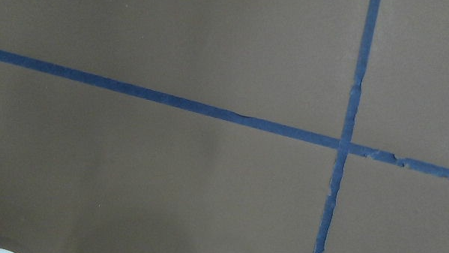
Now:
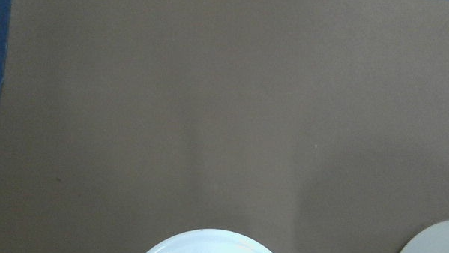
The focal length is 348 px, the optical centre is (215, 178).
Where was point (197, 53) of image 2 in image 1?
[32, 124]
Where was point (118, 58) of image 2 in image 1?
out of view
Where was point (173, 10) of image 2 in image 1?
[23, 90]
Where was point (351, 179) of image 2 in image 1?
[118, 235]
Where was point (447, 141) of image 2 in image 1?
[192, 223]
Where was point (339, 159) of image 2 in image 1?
[112, 219]
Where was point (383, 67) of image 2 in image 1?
[160, 161]
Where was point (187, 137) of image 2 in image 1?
[11, 181]
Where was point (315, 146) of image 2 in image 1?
[98, 206]
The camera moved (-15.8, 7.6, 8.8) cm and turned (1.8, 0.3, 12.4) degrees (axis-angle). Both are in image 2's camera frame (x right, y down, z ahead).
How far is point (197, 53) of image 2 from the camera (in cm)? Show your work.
In image 1: (32, 124)
Lens distortion: small
With the camera's turn undone = (32, 124) rotated by (-1.8, -0.3, -12.4) degrees = (24, 176)
Disparity in x = 24 - 197 = -173 px
Pixels from centre = 24 - 215 = -191 px
Depth = (focal length * move right - pixels from centre * move ahead) / disparity = (348 * (-15.8) - (-191) * 8.8) / (-173) = (-5498.4 - (-1680.8)) / (-173) = -3817.6 / (-173) = 22.1 cm
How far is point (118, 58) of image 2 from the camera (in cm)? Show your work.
In image 1: out of view, so can't triangulate
Depth ≈ 21.8 cm
